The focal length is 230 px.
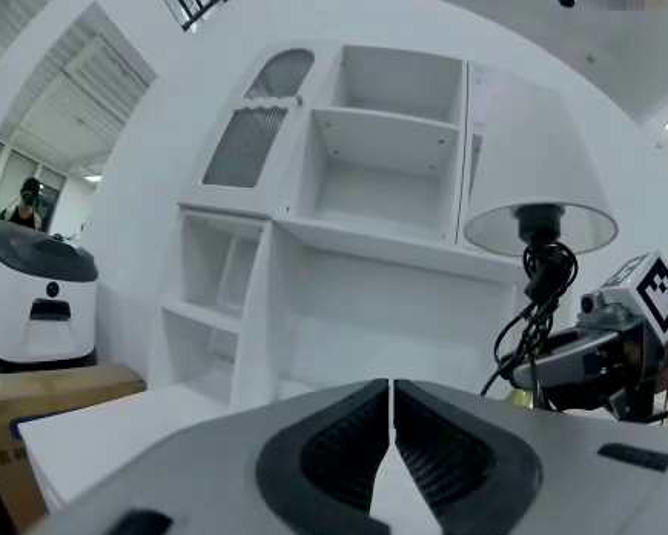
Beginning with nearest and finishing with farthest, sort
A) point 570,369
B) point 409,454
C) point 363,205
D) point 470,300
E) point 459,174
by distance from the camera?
point 409,454 → point 570,369 → point 459,174 → point 470,300 → point 363,205

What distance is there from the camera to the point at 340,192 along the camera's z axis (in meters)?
0.756

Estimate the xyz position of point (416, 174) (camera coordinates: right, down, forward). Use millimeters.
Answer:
(268, -317, 712)

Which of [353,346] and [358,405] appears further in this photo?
[353,346]

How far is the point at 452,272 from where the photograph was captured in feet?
2.066

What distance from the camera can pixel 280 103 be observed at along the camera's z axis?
0.563m

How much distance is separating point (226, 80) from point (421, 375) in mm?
1566

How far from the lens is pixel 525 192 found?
14.3cm

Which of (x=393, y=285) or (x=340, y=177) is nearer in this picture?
(x=393, y=285)

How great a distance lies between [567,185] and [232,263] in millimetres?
830

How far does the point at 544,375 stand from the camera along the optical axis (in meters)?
0.136

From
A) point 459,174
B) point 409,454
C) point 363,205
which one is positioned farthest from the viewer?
point 363,205

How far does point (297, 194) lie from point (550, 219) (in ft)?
1.808

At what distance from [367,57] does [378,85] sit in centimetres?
12.0

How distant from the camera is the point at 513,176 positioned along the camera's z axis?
156 millimetres

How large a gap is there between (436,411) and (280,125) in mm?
656

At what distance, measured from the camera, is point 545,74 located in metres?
0.676

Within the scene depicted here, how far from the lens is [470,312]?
61.1 cm

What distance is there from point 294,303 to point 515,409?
0.687 metres

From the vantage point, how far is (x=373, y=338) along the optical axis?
66.2 cm

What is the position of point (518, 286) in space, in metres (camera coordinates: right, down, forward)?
(0.554, 0.061, 0.562)

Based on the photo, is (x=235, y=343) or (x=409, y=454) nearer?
(x=409, y=454)

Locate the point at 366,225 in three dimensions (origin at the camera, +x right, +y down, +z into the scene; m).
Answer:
(0.099, -0.134, 0.722)
